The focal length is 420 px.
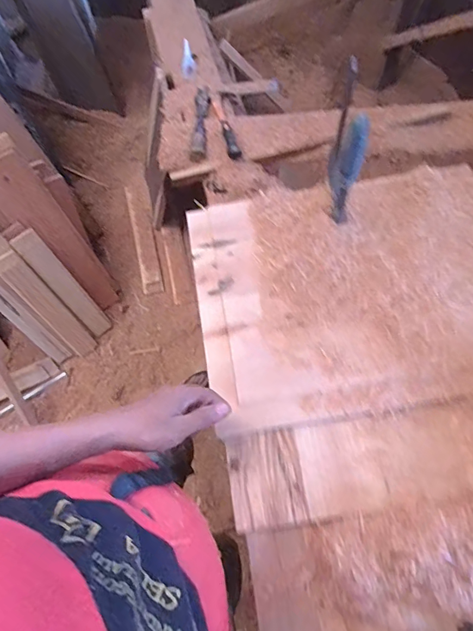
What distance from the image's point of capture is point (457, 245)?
0.698 meters

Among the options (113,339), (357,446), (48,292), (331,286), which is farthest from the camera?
(113,339)

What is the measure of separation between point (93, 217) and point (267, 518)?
162.3 centimetres

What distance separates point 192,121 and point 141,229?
78.4 cm

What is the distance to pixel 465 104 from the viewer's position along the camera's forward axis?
1.105m

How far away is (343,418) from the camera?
0.610 meters

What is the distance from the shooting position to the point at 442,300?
2.166 ft

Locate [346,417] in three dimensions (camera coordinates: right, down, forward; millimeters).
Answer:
(160, 149, 611)

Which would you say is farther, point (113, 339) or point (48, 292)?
point (113, 339)

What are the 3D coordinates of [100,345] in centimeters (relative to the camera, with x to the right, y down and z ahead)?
(-52.2, 11.6, 160.6)

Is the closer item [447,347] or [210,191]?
[447,347]

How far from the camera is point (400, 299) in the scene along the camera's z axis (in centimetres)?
66.2

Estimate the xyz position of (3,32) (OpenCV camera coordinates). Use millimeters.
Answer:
(-959, -1164, 1723)

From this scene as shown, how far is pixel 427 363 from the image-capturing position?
62.4cm

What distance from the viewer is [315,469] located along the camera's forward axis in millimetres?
591

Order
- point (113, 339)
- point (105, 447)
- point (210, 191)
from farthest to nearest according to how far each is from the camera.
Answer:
point (113, 339) → point (210, 191) → point (105, 447)

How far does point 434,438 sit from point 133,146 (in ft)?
5.977

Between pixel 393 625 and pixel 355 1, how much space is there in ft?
9.011

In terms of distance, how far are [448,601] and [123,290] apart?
1459 mm

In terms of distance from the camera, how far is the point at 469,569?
20.64 inches

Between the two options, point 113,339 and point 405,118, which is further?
point 113,339

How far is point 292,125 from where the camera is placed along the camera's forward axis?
3.525 feet

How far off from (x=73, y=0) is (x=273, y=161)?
148.9cm
